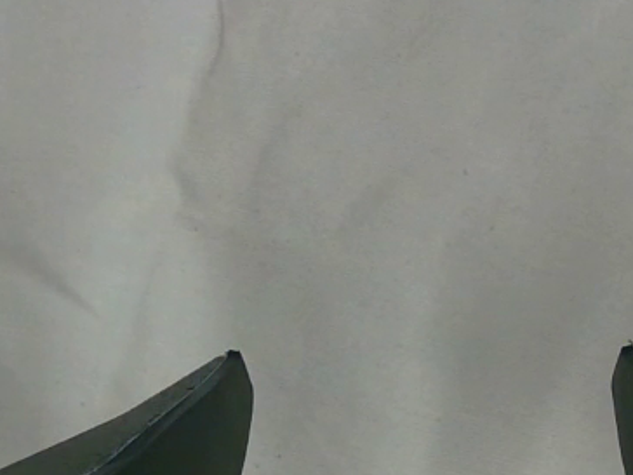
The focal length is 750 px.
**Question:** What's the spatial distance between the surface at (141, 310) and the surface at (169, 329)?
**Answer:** About 0.4 inches

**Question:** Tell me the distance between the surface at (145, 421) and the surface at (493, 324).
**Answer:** About 5.5 inches

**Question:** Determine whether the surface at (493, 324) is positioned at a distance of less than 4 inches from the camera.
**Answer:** No

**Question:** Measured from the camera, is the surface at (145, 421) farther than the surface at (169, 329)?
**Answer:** No

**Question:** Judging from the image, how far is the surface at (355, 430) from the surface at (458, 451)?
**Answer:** About 1.3 inches

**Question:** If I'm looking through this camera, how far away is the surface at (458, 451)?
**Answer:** About 8.8 inches

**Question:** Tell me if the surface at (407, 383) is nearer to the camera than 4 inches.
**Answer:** No

